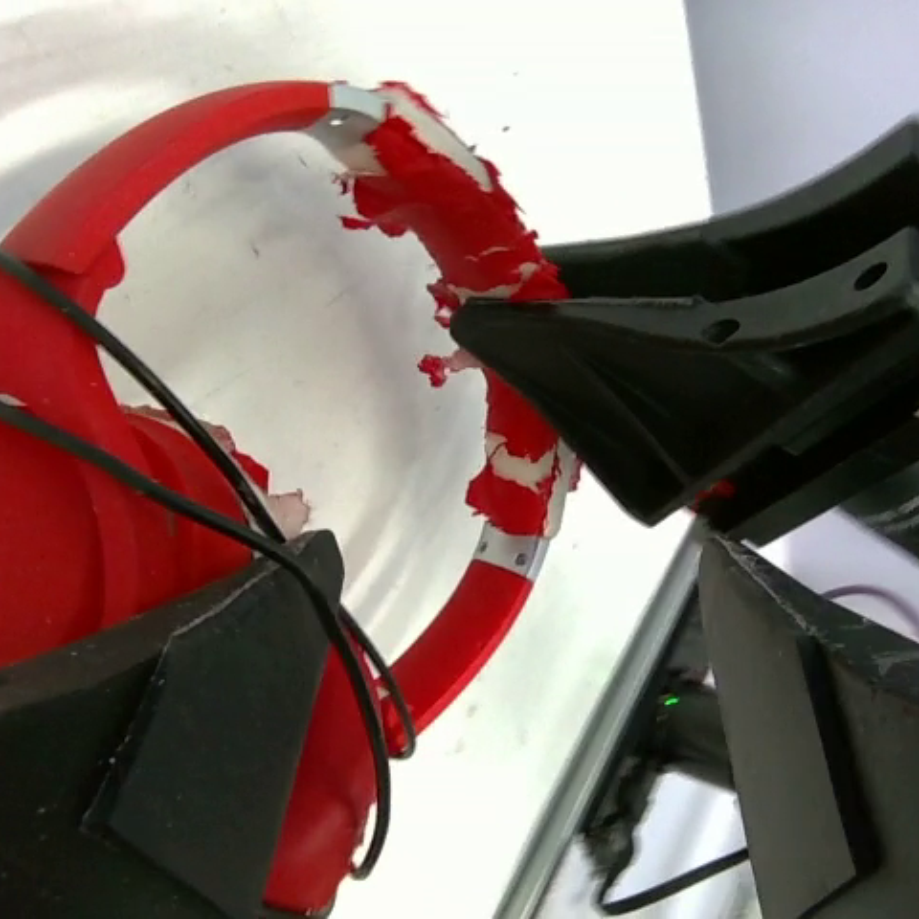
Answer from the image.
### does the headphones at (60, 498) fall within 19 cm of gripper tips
Yes

